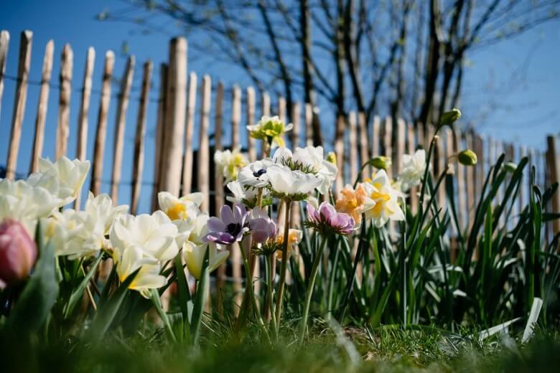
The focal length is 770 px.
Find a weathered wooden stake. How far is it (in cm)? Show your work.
Pixel: (140, 137)
Opposite edges: (133, 213), (148, 59)
Span in pixels = √((148 - 133)² + (213 - 59)²) = 155 px
Physical span ≈ 54.7 cm
Distance from the camera = focal length × physical span / span in pixels = 770 × 54.7 / 155 = 271.7 cm
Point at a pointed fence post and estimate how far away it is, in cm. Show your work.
Pixel: (84, 112)
Opposite edges: (77, 209), (90, 46)
Span in pixels = √((90 - 77)² + (209 - 46)²) = 164 px
Physical span ≈ 55.5 cm
Distance from the camera = focal length × physical span / span in pixels = 770 × 55.5 / 164 = 260.6 cm
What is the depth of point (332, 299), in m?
1.793
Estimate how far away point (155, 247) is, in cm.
119.0
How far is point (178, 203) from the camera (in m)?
1.386
